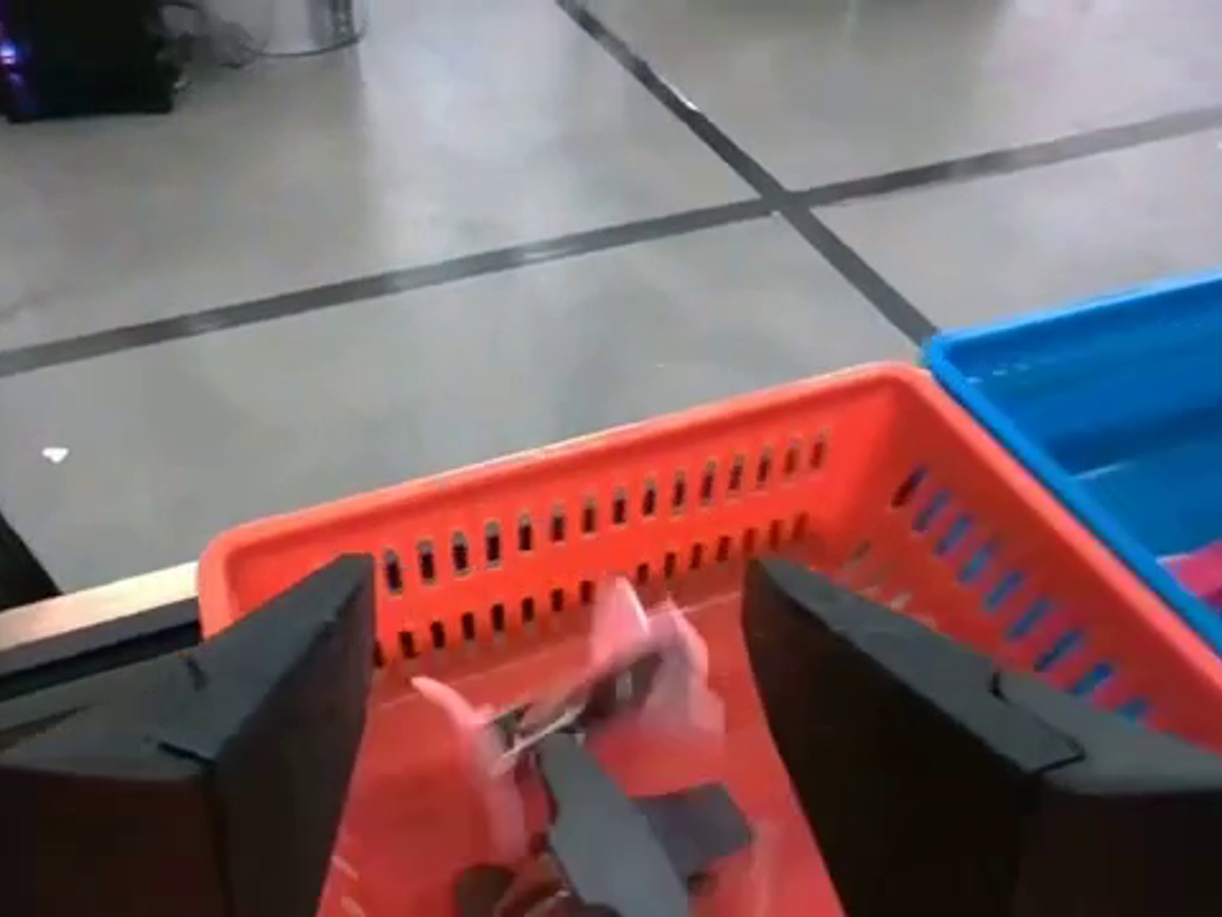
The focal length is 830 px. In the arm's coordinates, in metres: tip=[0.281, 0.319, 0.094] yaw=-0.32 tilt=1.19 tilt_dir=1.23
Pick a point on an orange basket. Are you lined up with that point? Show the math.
Orange basket: at (866, 472)
Spot straight below the gripper: (527, 854)
Error right in the picture ≈ 0.077 m
Error up in the picture ≈ 0.069 m
Picture right, in the arm's axes = (cos(yaw), sin(yaw)) = (cos(-0.32), sin(-0.32)) = (0.949, -0.315)
Picture up, in the arm's axes = (-sin(yaw), cos(yaw)) = (0.315, 0.949)
Move = error right × picture right + error up × picture up = 0.077 × (0.949, -0.315) + 0.069 × (0.315, 0.949) = (0.095, 0.041) m
New position = tip + move = (0.281, 0.319) + (0.095, 0.041) = (0.376, 0.360) m
Distance to move = √(0.095² + 0.041²) = 0.103 m
Lined up (within 0.02 m)? 0.103 ≥ 0.02, so no
